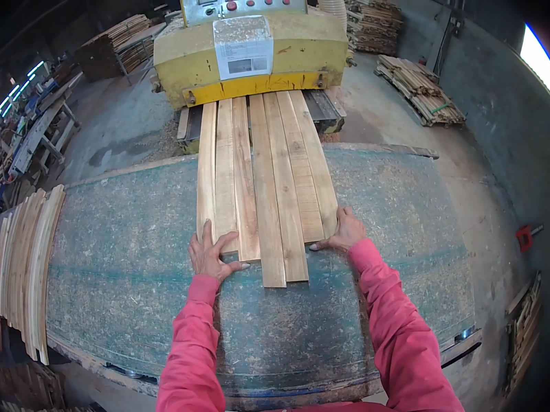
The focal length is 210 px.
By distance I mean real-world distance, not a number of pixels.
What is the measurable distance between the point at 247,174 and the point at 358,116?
6.246 feet

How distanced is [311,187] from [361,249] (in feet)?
0.753

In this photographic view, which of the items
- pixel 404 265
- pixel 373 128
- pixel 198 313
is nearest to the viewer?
pixel 198 313

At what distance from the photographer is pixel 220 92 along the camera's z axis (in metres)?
0.751

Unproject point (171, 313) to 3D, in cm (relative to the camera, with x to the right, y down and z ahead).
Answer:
(-26.2, 27.3, 44.0)

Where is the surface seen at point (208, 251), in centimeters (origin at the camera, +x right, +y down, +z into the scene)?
(-15.2, 10.3, 45.9)

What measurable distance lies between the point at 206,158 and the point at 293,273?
0.435 m

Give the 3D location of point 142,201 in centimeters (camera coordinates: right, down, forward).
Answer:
(-42.6, -2.0, 58.7)

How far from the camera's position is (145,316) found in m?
0.426

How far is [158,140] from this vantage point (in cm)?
184.0

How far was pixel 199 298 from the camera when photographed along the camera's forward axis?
38.1 centimetres

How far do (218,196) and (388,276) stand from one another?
1.519ft

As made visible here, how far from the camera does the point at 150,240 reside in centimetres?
52.9

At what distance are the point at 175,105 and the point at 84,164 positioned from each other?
236.6 cm

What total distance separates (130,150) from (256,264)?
7.099 ft

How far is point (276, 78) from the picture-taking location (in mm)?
748

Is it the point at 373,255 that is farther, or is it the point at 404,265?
the point at 404,265

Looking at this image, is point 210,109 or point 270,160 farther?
point 210,109

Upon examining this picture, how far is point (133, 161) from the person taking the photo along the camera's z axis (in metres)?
1.708

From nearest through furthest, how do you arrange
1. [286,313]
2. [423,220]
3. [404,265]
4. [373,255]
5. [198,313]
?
1. [198,313]
2. [373,255]
3. [286,313]
4. [404,265]
5. [423,220]

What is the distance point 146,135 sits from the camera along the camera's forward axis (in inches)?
76.29

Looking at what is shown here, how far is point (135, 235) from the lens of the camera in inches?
21.02

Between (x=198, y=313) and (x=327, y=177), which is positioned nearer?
(x=198, y=313)
